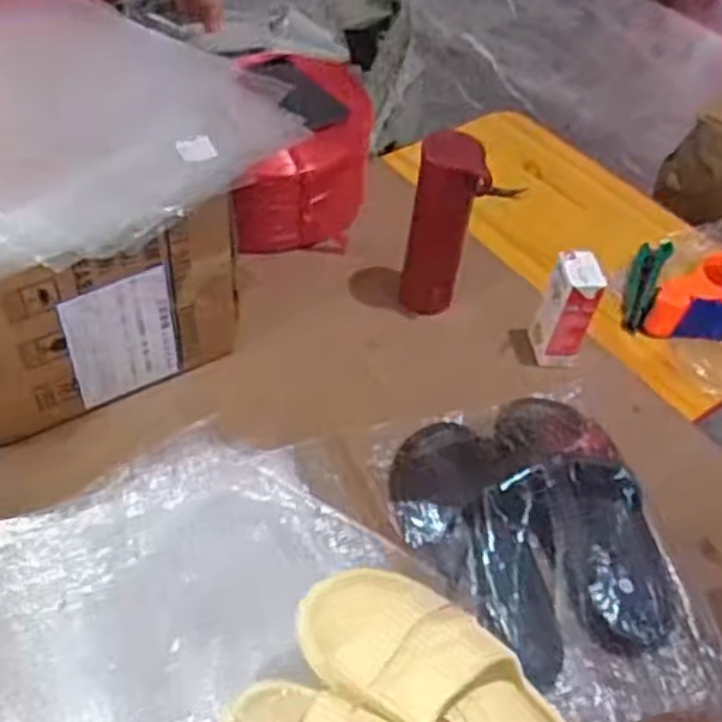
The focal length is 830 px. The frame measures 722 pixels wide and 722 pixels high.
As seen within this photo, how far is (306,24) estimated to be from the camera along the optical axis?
4.106ft

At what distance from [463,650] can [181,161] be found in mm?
472

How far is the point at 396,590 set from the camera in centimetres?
58.5

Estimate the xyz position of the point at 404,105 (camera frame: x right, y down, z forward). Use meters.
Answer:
(0.066, -0.395, 1.281)

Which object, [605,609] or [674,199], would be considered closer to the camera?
[605,609]

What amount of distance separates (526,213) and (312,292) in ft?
1.023

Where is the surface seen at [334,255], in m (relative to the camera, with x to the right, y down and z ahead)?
(-0.032, -0.129, 1.018)

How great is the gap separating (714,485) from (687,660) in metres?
0.201

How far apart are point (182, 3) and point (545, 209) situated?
61.2 cm

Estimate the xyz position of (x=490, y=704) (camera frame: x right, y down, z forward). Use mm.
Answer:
(90, 239, 574)

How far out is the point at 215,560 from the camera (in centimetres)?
72.2

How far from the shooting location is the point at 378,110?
4.017 ft

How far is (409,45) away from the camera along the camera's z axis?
1.315m

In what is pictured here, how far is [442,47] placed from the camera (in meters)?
2.339

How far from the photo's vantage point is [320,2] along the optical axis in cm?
134.7

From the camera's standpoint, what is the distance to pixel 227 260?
0.812 metres

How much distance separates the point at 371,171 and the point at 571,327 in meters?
0.368

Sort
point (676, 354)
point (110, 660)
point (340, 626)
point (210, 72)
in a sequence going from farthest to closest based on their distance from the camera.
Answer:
point (676, 354) > point (210, 72) > point (110, 660) > point (340, 626)

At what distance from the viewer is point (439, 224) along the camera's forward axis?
89.1cm

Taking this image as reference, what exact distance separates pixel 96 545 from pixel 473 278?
513mm

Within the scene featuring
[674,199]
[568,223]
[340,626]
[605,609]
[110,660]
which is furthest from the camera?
[674,199]

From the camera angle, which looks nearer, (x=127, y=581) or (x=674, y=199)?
(x=127, y=581)

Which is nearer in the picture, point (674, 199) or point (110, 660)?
point (110, 660)
